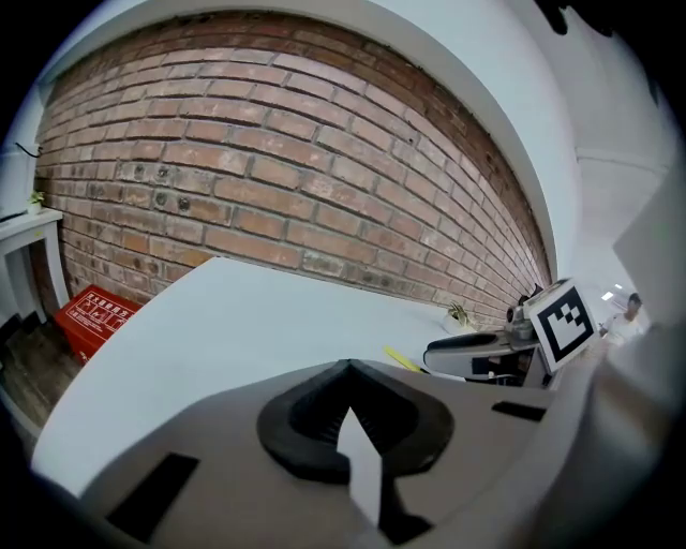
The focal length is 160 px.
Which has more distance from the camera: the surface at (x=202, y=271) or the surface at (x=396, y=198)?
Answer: The surface at (x=396, y=198).
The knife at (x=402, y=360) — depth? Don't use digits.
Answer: Twenty-two centimetres.
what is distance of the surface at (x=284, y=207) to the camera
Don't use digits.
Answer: Thirty-three centimetres.
